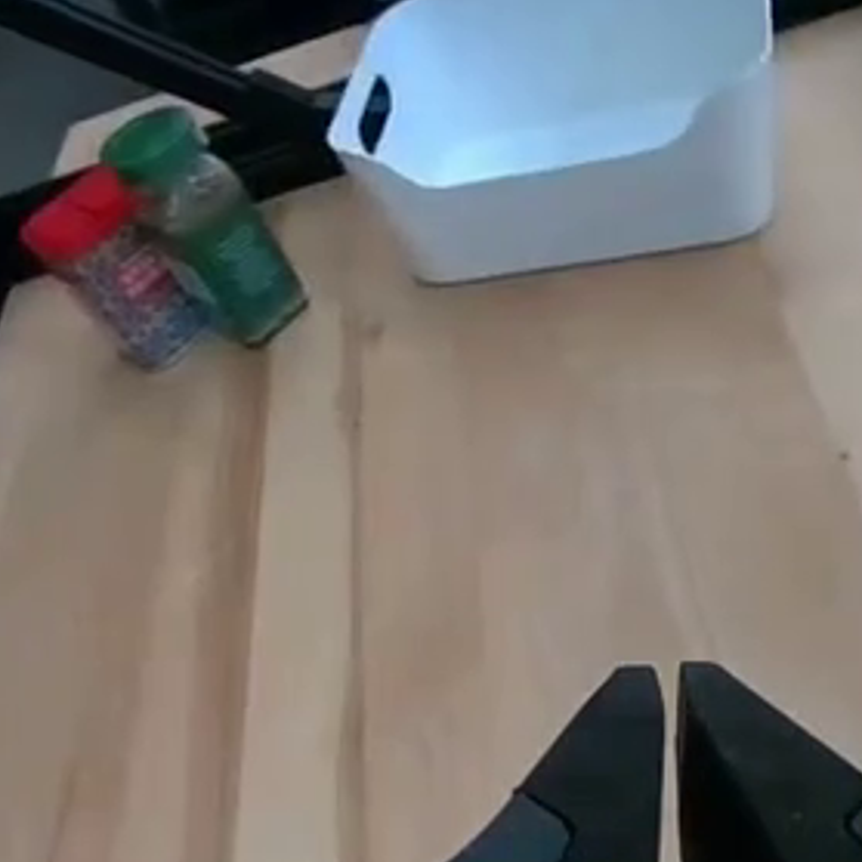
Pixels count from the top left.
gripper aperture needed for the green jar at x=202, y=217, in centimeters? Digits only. 4.5
